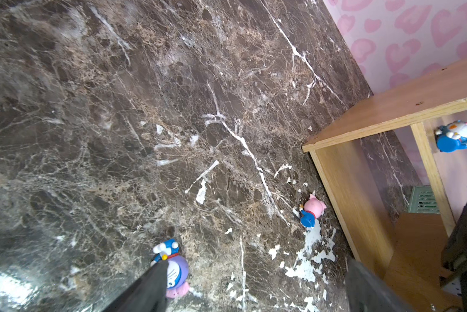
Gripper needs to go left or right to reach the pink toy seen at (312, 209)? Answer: Right for the pink toy seen at (312, 209).
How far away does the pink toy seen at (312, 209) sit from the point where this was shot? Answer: Estimated at 317 mm.
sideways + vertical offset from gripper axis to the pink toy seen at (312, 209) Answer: Shift 87 mm to the right and 120 mm down.
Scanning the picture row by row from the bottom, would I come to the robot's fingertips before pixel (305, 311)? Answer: No.
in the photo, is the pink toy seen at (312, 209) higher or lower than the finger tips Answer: In the photo, the pink toy seen at (312, 209) appears higher than the finger tips.
